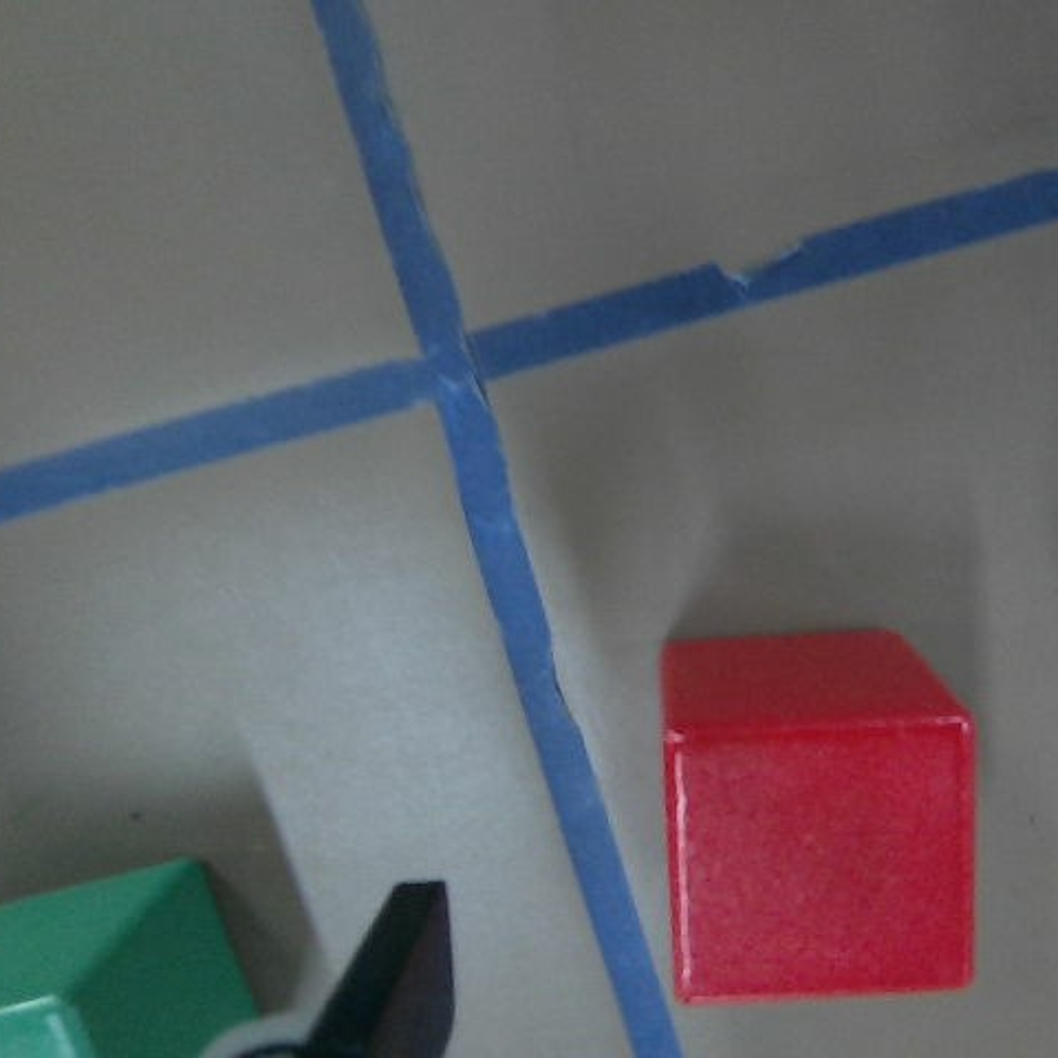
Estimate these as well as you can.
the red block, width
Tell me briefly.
The real-world width of the red block is close to 0.049 m.

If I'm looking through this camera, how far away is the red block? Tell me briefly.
From the viewpoint of this photo, the red block is 0.161 m away.

